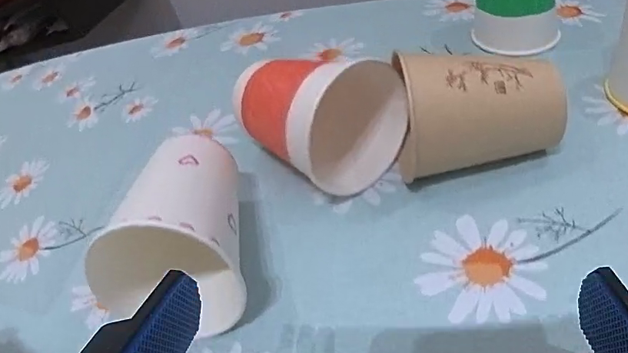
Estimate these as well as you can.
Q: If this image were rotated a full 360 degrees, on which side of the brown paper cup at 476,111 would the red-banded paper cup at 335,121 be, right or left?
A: left
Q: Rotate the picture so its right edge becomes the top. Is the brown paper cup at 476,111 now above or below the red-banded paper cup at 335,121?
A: above
